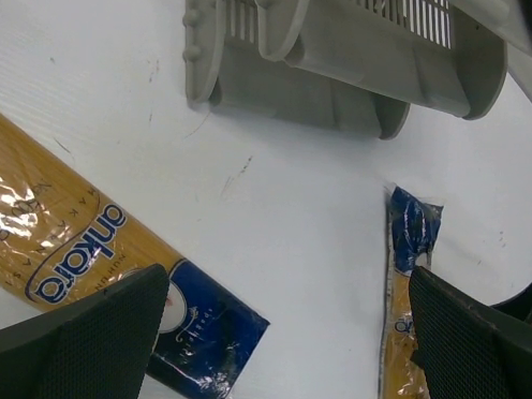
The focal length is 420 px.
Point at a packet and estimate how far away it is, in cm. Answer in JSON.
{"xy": [41, 232], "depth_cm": 25.5}
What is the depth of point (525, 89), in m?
0.795
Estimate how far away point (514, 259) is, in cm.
72.0
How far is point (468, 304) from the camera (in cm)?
10.5
